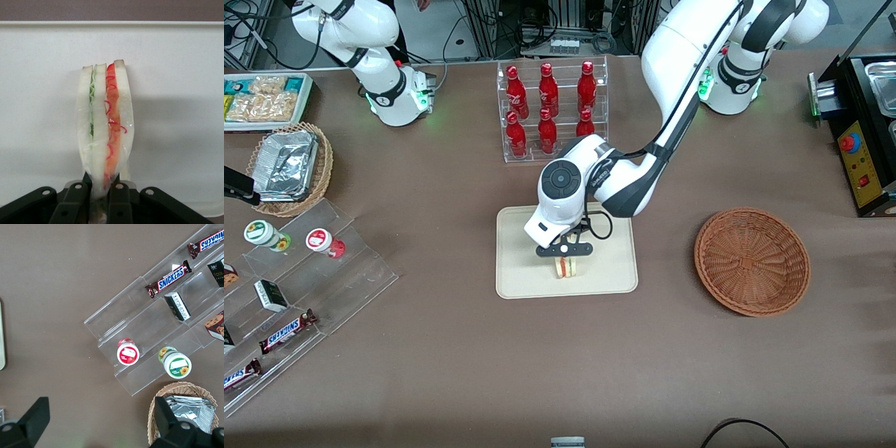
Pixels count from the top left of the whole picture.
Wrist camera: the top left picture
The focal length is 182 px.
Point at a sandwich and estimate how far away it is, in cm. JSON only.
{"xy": [105, 126], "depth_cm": 14.1}
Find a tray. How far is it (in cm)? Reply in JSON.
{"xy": [23, 116], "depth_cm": 23.5}
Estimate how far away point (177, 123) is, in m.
0.240
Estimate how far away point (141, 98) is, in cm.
23.1
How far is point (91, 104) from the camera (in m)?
0.152
